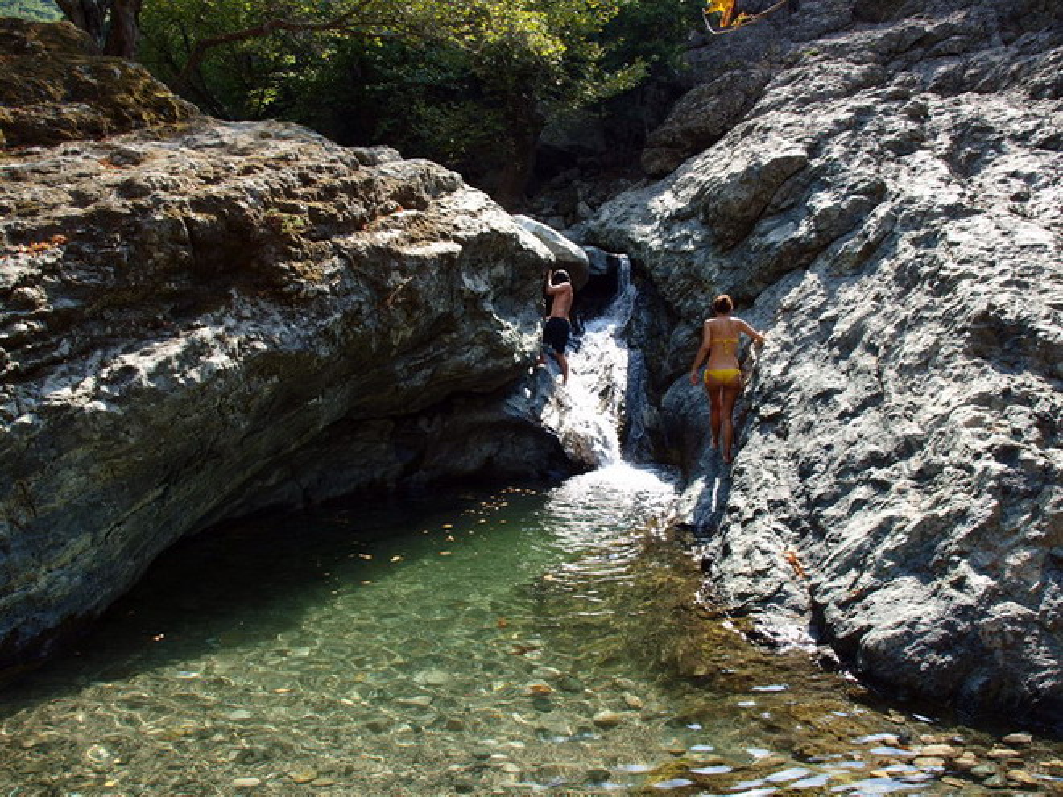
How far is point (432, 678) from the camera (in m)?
6.035
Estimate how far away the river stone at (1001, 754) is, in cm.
484.4
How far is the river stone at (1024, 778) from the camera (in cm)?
456.6
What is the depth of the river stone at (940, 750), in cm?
488.7
